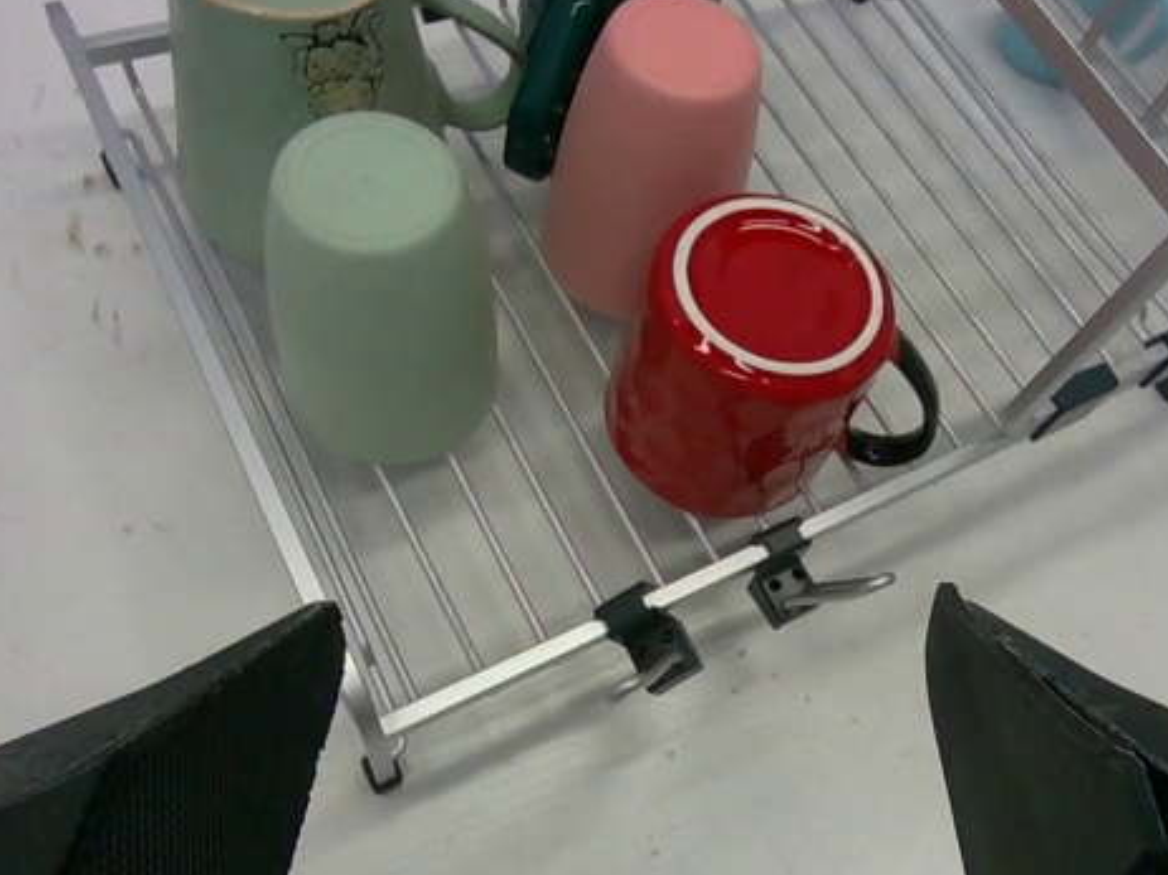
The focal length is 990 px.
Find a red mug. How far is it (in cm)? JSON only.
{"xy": [763, 334], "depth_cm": 30.5}
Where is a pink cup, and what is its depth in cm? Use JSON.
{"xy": [662, 119], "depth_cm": 31.7}
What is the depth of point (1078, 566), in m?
0.45
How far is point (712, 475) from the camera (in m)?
0.34
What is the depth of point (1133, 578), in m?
0.45
